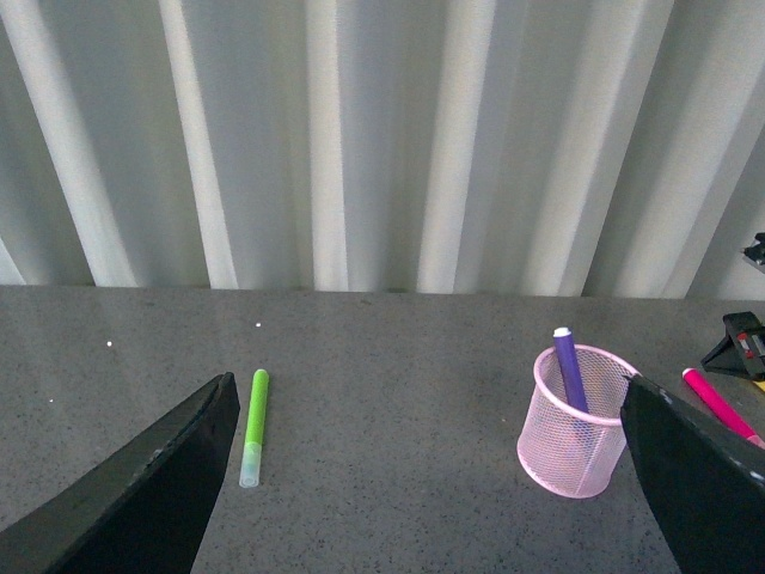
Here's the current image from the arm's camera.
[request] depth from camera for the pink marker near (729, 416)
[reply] ~47.7 cm
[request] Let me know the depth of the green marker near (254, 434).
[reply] ~42.5 cm
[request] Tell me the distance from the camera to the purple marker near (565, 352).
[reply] ~39.0 cm
